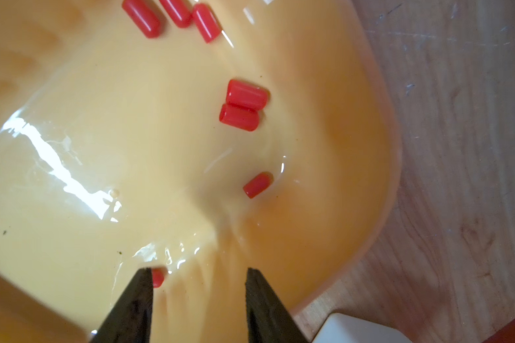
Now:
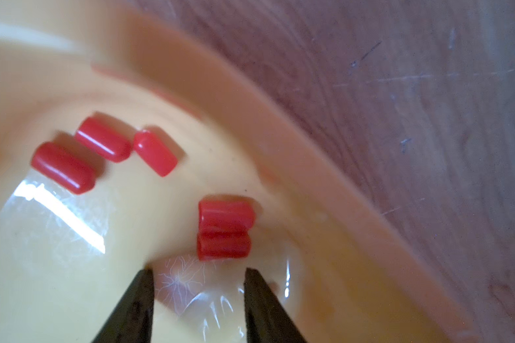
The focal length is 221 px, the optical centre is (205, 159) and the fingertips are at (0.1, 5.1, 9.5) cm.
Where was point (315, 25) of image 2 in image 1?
out of view
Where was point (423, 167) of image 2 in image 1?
[420, 110]
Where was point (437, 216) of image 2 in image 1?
[426, 154]
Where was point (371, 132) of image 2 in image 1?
[386, 73]
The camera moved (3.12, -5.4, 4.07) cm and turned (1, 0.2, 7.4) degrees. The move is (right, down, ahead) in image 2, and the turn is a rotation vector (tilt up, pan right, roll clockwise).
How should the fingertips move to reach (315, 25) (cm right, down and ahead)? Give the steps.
Match in image 1: out of view, so can't triangulate
Depth by eye ≈ 9.1 cm
Right of the camera ≈ 4.6 cm
Down from the camera ≈ -5.2 cm
From the fingertips = (right, down, depth) - fingertips = (4.6, -5.2, 9.1) - (0.1, 5.1, 9.5) = (4.5, -10.3, -0.4) cm
Is that point where the fingertips would close? no
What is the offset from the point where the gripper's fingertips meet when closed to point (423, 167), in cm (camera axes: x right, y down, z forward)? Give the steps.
Match in image 1: (420, 110)
Lens distortion: small
Corrected for the turn = (420, 110) rotated by (-1, -0.2, -7.4) degrees = (410, 87)
Parallax in y = 87 - 167 = -80 px
Pixels from centre = 87 - 159 = -72 px
Depth = (focal length * move down - pixels from centre * move ahead) / parallax = (221 * (-5.4) - (-72) * 4.07) / (-80) = (-1193.4 - (-293.04)) / (-80) = -900.36 / (-80) = 11.3 cm
Right of the camera = (x - centre x) * depth / focal length = (423 - 205) * 11.3 / 221 = 11.1 cm
Down from the camera = (y - centre y) * depth / focal length = (167 - 159) * 11.3 / 221 = 0.4 cm
From the fingertips = (right, down, depth) - fingertips = (11.1, 0.4, 11.3) - (0.1, 5.1, 9.5) = (11.0, -4.7, 1.8) cm
Is that point where the fingertips would close? no
